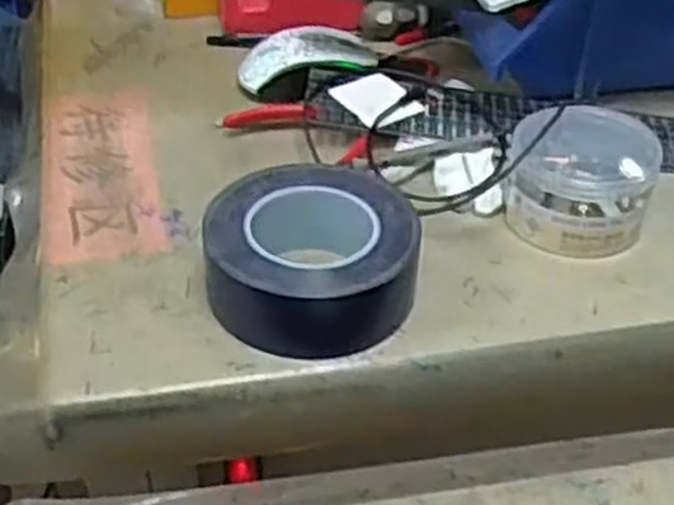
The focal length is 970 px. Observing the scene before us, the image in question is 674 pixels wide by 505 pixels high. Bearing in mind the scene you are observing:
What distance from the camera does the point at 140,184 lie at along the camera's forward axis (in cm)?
70.5

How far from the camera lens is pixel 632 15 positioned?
0.758m

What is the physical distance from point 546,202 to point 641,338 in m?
0.109

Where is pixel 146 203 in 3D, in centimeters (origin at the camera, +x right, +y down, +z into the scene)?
(-13.6, -3.5, 69.1)

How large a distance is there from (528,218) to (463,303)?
0.280 feet

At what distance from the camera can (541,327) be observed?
608mm

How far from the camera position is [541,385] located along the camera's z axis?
1.967ft

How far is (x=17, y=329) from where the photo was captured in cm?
59.5

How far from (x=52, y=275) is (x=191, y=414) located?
0.142 meters

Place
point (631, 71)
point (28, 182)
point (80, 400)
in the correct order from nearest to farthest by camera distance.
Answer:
point (80, 400), point (28, 182), point (631, 71)

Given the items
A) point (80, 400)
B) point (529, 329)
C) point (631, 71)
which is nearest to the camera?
point (80, 400)

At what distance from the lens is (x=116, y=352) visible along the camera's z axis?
580 millimetres

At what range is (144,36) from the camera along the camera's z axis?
2.887 feet

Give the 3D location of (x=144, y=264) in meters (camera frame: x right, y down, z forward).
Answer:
(-0.128, 0.008, 0.641)

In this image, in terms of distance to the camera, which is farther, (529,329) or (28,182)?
(28,182)

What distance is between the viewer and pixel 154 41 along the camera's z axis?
0.875 metres

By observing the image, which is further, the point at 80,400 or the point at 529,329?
the point at 529,329

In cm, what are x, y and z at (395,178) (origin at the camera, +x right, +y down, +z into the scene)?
(4.3, -5.4, 71.4)

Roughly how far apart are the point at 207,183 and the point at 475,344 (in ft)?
0.784

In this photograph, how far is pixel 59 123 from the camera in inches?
30.20

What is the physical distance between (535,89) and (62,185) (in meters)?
0.379

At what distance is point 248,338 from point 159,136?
22.9 centimetres

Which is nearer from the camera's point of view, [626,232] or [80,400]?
[80,400]
